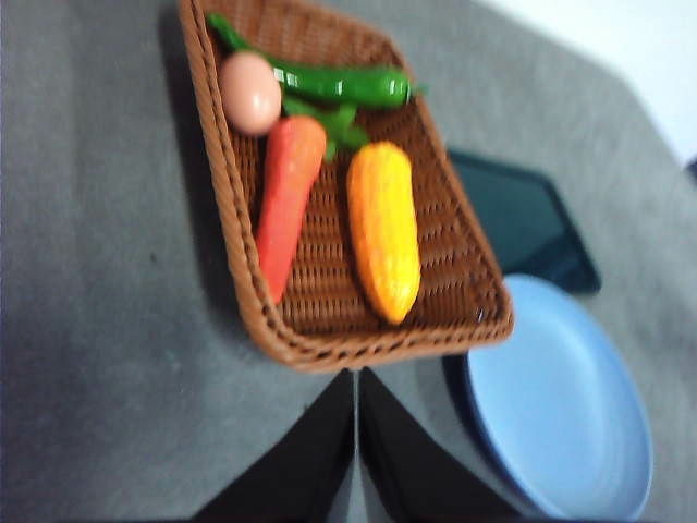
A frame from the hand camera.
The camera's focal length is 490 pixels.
the corn at (383,229) measured width: 46mm.
depth order the green pepper at (339,83) vs the orange carrot at (285,201) - farther: The green pepper.
the corn at (383,229) / the small pinkish-orange round fruit at (252,92) distance: 126mm.
